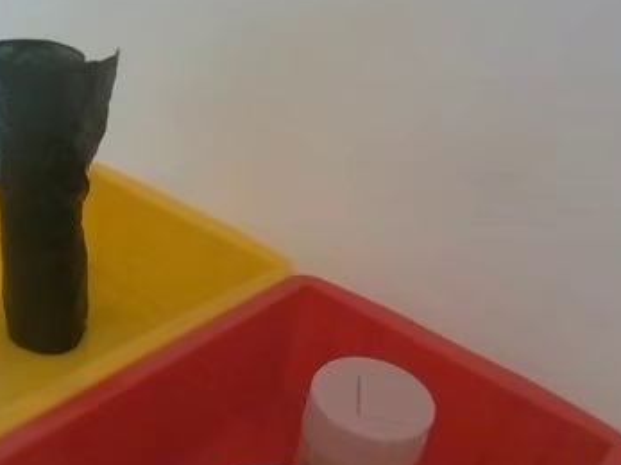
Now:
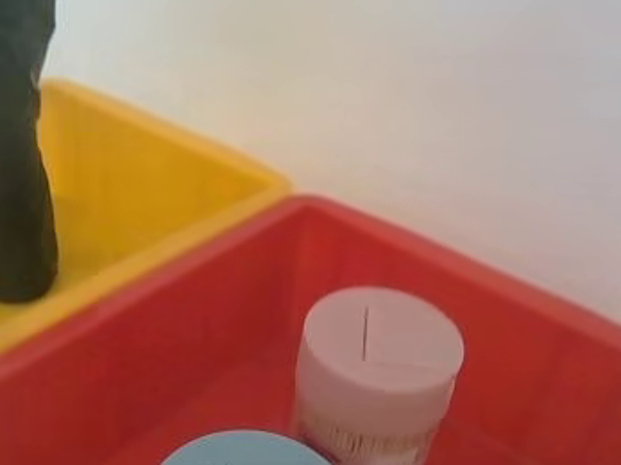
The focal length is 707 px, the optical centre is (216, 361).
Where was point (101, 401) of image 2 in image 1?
[139, 441]
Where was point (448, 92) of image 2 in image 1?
[421, 196]
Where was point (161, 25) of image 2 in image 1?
[177, 119]
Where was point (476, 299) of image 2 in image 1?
[442, 369]
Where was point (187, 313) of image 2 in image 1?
[209, 371]
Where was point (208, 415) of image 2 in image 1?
[219, 456]
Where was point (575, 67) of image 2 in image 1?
[521, 187]
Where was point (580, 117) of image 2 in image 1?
[525, 225]
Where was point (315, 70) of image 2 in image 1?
[311, 169]
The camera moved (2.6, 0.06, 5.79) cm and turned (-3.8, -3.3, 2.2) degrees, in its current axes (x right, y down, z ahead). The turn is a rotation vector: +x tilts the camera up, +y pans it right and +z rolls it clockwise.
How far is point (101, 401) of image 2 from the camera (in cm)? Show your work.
Same point in image 1: (139, 441)
Lens distortion: small
Corrected for the turn = (139, 441) rotated by (3.8, 3.3, -2.2) degrees = (182, 396)
Disparity in x = 182 - 101 = 81 px
Pixels from centre = 182 - 216 = -34 px
Depth = (focal length * move right - pixels from centre * move ahead) / disparity = (707 * 2.6 - (-34) * 5.79) / 81 = (1838.2 - (-196.86)) / 81 = 2035.06 / 81 = 25.1 cm
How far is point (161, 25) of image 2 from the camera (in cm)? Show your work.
Same point in image 1: (177, 119)
Lens distortion: small
Corrected for the turn = (177, 119) rotated by (3.8, 3.3, -2.2) degrees = (207, 67)
Disparity in x = 207 - 161 = 46 px
Pixels from centre = 207 - 216 = -9 px
Depth = (focal length * move right - pixels from centre * move ahead) / disparity = (707 * 2.6 - (-9) * 5.79) / 46 = (1838.2 - (-52.11)) / 46 = 1890.31 / 46 = 41.1 cm
